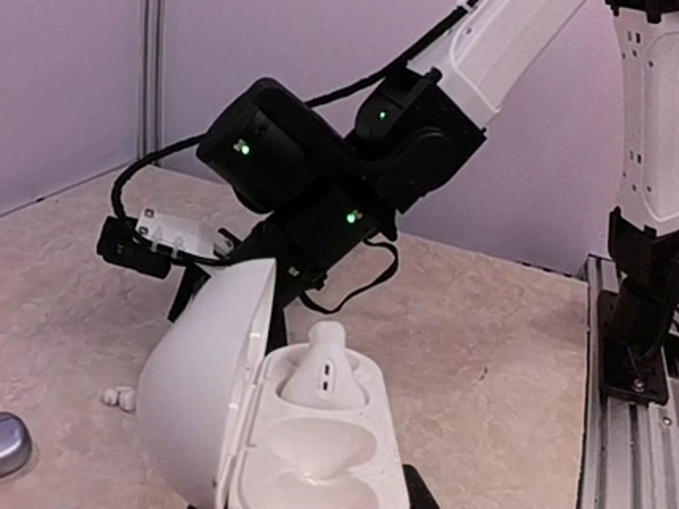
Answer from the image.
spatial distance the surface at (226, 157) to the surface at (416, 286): 32.9 cm
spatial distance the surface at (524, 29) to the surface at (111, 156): 73.2 cm
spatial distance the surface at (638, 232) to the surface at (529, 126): 29.0 cm
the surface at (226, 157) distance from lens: 33.8 cm
